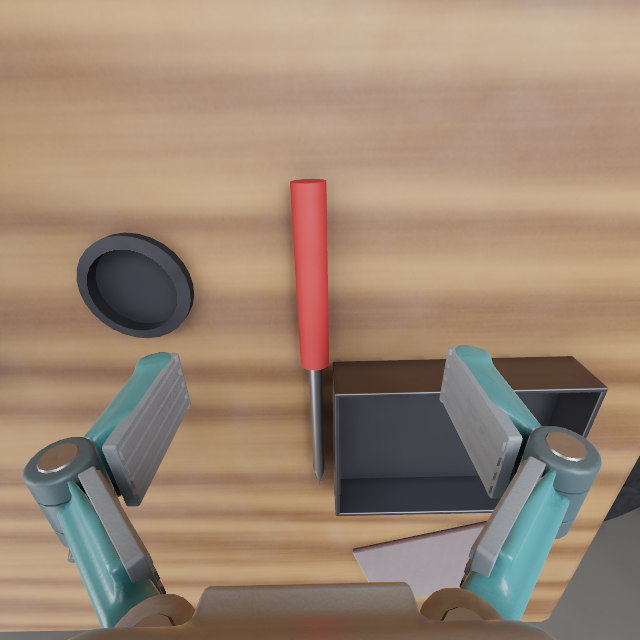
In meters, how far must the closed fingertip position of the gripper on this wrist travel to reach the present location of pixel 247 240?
0.080

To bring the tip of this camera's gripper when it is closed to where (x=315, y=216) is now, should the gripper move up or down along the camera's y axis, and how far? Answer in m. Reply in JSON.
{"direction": "up", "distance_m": 0.066}

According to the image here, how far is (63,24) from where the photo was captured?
136 mm

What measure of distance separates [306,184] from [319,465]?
0.174 metres

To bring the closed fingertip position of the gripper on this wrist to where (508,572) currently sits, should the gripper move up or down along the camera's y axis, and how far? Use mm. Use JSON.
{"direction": "down", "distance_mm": 26}

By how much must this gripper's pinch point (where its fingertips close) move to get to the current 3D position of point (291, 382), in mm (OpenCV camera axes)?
(-15, 17, 82)

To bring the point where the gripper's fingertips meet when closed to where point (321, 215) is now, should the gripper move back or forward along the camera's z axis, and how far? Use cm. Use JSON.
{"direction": "forward", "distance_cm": 2.2}

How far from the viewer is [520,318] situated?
19.7 centimetres

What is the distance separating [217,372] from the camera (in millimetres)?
213

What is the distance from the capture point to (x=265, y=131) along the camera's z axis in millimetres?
154

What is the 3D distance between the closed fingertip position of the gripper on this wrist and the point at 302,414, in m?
0.102

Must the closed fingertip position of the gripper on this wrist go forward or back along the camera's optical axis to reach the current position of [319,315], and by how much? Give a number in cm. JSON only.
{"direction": "forward", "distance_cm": 4.3}

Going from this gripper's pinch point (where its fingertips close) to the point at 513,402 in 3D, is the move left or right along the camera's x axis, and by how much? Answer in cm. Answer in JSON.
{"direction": "right", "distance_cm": 5.7}

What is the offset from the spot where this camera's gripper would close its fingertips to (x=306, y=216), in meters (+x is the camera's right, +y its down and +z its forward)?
(-0.004, -0.065, 0.020)

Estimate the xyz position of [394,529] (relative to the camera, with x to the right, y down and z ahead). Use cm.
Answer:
(5.9, 16.7, 28.6)

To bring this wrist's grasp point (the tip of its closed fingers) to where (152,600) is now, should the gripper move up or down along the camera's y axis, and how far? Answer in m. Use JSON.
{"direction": "down", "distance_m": 0.026}

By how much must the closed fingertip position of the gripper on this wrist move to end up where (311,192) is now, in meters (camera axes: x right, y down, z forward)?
(-0.001, -0.074, 0.016)

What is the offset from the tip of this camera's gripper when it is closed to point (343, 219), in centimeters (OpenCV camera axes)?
(1.3, -6.9, 3.6)
